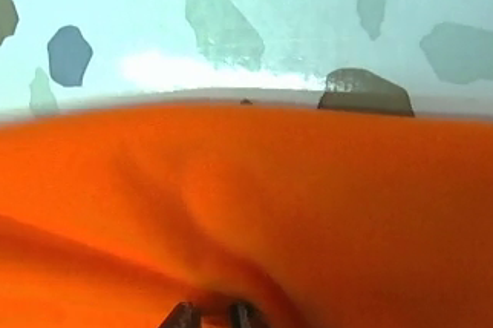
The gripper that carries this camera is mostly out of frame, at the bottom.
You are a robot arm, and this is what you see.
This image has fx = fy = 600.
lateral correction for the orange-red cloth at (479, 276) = Right by 0.050 meters.
